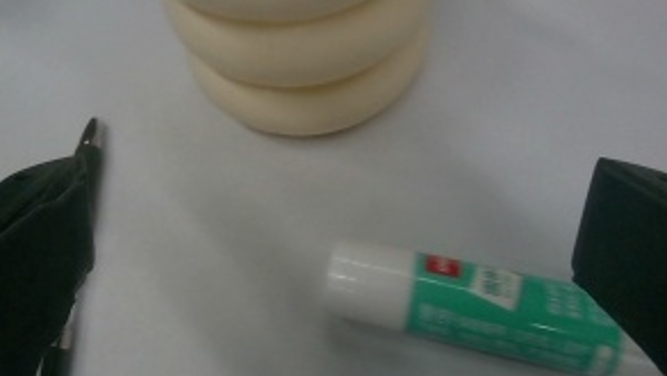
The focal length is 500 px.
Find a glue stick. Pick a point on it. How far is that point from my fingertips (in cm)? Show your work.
Where the fingertips would meet: at (321, 176), depth ≈ 11.2 cm
Glue stick: at (524, 317), depth ≈ 14.1 cm
Forward = object depth - fingertip depth = 14.1 - 11.2 = 2.9 cm
Right of the fingertips ≈ 6.1 cm
Down from the fingertips ≈ 4.2 cm
Distance = √(forward² + right² + down²) = √(2.9² + 6.1² + 4.2²) = 8.0 cm
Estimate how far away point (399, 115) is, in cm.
20.9
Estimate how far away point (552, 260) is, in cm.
17.1
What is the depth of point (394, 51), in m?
0.176
